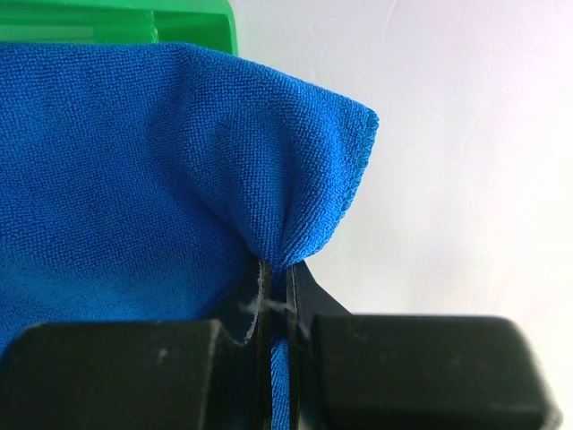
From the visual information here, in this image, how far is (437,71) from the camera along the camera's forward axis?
0.797 feet

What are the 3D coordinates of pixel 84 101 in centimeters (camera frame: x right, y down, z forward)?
(-7.0, -4.0, 12.0)

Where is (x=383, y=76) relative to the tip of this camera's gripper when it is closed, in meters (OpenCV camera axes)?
(0.073, -0.119, 0.103)

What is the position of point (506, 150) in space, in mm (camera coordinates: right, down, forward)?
(164, -50, 261)

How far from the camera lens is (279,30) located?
0.25 metres

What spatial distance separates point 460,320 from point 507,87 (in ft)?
0.87

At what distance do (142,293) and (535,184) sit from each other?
0.29 meters

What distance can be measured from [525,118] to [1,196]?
11.94 inches

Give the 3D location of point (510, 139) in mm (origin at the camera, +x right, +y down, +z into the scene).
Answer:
(165, -57, 257)

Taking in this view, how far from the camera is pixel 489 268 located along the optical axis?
0.32m

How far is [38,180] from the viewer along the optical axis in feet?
0.40

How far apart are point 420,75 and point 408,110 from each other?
0.03 m

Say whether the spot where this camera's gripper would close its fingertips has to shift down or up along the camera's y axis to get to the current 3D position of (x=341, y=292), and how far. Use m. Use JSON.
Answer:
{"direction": "down", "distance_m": 0.062}

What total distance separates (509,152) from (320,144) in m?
0.21

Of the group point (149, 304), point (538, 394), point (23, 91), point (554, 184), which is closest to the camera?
point (538, 394)

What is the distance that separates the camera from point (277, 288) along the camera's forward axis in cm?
10.3

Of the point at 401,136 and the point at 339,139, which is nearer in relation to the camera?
the point at 339,139

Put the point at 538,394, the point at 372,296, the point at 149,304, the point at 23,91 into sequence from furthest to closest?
the point at 372,296 > the point at 149,304 > the point at 23,91 > the point at 538,394

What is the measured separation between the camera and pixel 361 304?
375 mm

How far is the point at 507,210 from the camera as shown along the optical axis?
28.6 centimetres

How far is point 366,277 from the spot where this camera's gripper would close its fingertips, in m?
0.23

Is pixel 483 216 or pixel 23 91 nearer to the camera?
pixel 23 91

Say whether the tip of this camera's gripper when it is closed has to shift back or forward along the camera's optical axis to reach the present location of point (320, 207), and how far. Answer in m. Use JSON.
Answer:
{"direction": "back", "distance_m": 0.030}

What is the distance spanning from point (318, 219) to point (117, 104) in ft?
0.27

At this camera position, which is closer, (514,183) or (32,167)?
(32,167)

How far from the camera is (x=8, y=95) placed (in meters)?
0.11

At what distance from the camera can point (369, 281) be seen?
357 mm
